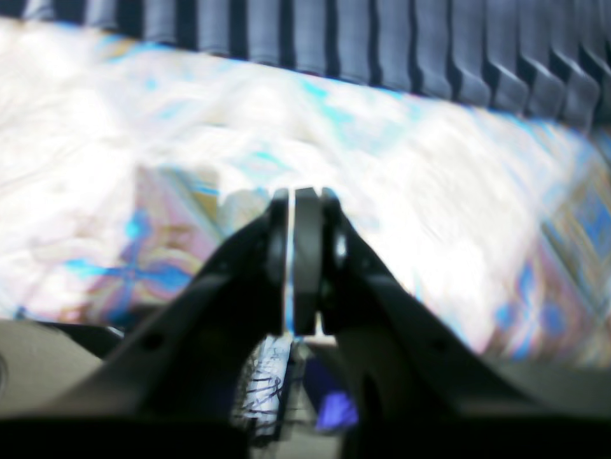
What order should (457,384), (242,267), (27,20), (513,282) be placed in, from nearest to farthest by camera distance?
1. (457,384)
2. (242,267)
3. (27,20)
4. (513,282)

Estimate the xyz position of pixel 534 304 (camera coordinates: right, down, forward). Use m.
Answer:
(0.156, 0.051, 0.235)

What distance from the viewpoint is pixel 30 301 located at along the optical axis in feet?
0.523

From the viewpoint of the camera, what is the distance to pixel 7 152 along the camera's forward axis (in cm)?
16.0

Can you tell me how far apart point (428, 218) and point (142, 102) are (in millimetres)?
173

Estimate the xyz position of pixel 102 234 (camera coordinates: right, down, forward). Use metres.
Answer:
(-0.099, 0.002, 0.168)

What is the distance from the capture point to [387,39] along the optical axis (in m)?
0.213

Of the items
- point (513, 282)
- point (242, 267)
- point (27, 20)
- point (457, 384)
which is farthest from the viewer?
point (513, 282)

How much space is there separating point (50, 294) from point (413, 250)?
19.3cm

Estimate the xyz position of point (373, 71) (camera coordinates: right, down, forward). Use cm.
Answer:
(4.1, -9.5, 20.9)

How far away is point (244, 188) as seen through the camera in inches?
7.28

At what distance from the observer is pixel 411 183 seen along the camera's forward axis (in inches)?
8.38

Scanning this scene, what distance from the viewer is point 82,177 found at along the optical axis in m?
0.167

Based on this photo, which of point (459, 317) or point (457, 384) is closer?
point (457, 384)

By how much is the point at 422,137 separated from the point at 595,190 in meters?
0.148

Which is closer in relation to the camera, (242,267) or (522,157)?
(242,267)

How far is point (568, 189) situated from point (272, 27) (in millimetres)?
229

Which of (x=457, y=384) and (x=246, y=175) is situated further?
(x=246, y=175)

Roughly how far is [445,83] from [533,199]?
0.100 metres

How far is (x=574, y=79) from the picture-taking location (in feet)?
0.823

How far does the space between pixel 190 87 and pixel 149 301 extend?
112 mm

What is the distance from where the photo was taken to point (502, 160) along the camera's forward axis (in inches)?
9.11

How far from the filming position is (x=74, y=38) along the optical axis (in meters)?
0.169
